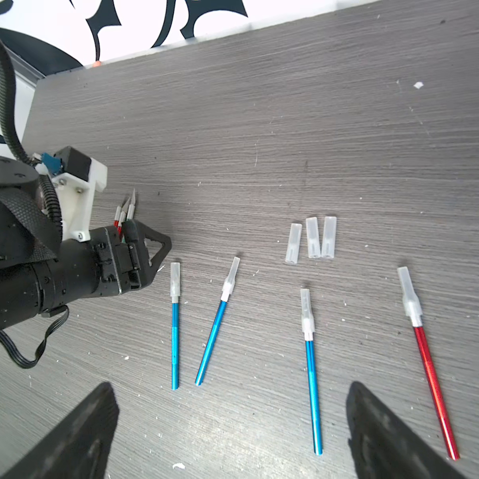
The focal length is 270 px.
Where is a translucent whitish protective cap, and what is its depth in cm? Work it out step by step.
Location: (295, 235)
Endpoints: (290, 264), (297, 223)
Size in the image = √((297 - 290)² + (264 - 223)²) = 42 px
Real size ≈ 4.5 cm
Depth = focal length · real size / size in the image = 270 · 4.5 / 42 = 28.9 cm
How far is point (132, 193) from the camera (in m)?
0.429
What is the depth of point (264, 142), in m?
0.347
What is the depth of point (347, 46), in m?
0.328
